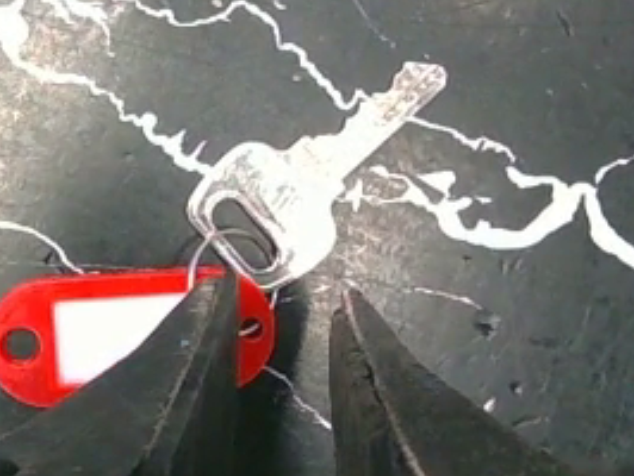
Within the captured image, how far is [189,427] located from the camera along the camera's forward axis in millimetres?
94

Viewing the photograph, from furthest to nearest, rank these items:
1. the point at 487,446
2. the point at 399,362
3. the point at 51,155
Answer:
the point at 51,155 > the point at 399,362 > the point at 487,446

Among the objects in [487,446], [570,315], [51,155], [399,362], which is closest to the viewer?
[487,446]

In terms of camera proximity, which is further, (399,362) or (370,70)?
(370,70)

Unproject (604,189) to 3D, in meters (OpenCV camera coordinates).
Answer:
(0.055, -0.009, 0.180)

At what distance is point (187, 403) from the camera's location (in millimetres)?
95

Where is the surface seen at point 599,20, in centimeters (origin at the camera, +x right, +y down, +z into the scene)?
(5.4, -4.2, 17.8)

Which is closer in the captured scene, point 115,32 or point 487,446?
point 487,446

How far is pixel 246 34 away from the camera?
0.164 metres

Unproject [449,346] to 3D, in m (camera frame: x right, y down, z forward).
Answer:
(0.024, 0.020, 0.176)

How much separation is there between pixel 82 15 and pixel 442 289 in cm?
8.1

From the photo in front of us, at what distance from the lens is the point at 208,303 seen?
0.134 meters

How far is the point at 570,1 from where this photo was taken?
0.176 meters

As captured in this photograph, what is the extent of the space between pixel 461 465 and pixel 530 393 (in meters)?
0.105

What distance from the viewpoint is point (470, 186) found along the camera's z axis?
175 millimetres

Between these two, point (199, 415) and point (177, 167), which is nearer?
point (199, 415)

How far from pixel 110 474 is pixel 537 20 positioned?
5.12 inches

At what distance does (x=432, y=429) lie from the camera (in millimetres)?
89

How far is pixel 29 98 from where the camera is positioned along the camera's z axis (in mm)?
156

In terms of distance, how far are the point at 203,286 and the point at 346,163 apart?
41 mm

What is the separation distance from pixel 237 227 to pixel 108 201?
0.075 feet

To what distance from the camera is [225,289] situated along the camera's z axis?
14.4 cm

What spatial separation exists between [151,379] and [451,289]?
0.085m
